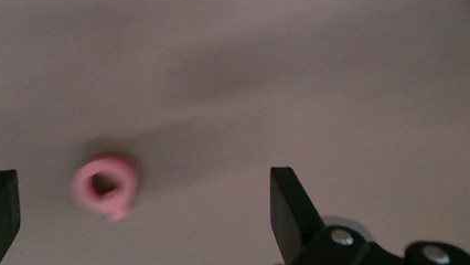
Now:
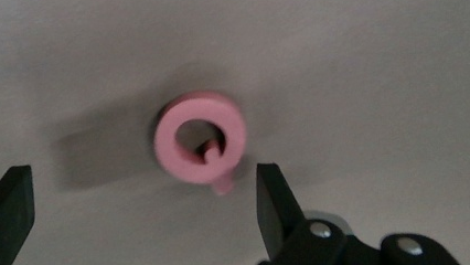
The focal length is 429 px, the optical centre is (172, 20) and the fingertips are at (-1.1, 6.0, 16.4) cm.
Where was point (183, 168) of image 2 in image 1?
[90, 202]
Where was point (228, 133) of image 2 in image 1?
[122, 182]
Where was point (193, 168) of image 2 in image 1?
[97, 203]
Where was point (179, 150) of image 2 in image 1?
[88, 190]
